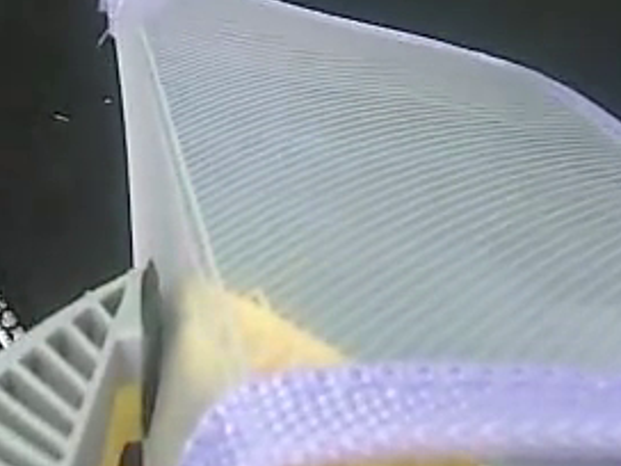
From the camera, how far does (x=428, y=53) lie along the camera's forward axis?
0.954 ft

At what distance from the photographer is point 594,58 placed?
32.1 cm

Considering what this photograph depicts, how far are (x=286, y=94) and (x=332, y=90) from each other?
14mm

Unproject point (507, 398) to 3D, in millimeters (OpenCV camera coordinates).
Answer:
(19, 15, 101)

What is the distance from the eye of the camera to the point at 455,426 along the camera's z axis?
9.8cm

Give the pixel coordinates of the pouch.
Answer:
(471,204)

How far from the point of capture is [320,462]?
0.096 metres

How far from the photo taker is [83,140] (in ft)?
0.897

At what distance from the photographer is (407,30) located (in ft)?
1.007

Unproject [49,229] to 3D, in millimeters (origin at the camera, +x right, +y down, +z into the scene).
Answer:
(-67, -1, 266)

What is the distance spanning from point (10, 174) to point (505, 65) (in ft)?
0.481

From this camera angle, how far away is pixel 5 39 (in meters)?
0.274

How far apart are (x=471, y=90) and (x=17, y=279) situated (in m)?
0.128

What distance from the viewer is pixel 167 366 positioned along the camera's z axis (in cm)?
13.2
